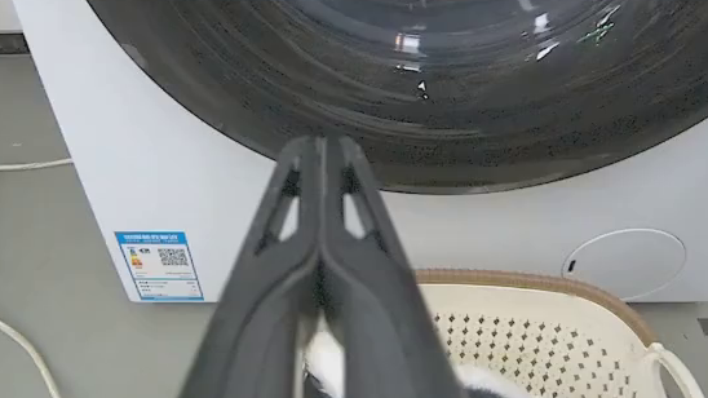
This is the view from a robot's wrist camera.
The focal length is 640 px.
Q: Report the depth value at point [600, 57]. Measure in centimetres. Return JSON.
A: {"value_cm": 41.3}
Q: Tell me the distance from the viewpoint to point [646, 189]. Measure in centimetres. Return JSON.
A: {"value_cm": 54.2}
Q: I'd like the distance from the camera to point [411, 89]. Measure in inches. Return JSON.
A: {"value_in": 17.5}
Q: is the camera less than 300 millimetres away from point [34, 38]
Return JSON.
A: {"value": false}
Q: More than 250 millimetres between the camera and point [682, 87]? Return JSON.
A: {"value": true}
